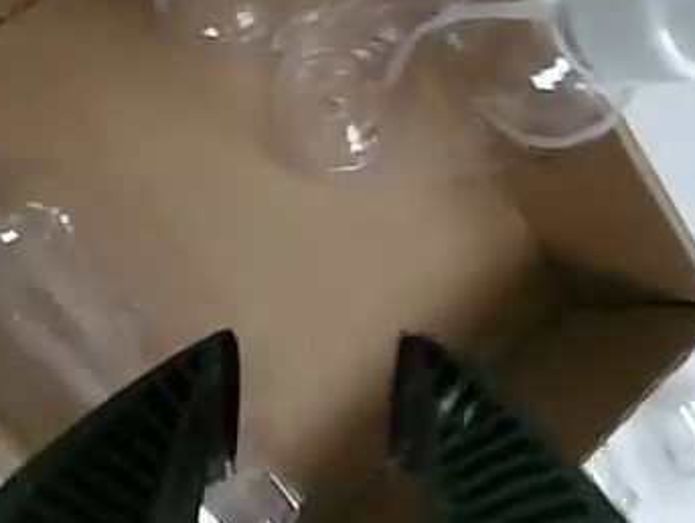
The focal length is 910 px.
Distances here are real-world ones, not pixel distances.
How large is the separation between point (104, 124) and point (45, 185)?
0.021 meters

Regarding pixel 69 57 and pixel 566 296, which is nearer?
pixel 69 57

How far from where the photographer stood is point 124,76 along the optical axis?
221 millimetres

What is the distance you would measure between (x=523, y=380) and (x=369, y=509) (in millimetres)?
56

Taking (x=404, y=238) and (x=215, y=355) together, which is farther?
(x=404, y=238)

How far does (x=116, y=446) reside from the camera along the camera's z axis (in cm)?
11.0

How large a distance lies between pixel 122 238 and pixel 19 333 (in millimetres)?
33

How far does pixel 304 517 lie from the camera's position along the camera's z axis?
23.4 cm

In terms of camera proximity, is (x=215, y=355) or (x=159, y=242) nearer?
(x=215, y=355)

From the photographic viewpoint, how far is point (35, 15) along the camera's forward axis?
0.697 ft

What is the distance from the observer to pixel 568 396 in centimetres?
23.5

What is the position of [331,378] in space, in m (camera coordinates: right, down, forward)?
(-0.004, 0.031, 0.239)

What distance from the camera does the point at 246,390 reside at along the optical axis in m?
0.230

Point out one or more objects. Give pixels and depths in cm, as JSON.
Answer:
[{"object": "capless bottle", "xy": [9, 284], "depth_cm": 20.6}, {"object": "cardboard box", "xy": [323, 262], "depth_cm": 24.1}]

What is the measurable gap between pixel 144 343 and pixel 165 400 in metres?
0.101

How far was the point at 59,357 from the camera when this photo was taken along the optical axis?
20.9cm

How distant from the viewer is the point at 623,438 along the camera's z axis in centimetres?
27.6

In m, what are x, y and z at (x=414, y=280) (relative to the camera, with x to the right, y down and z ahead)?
(0.018, 0.005, 0.252)
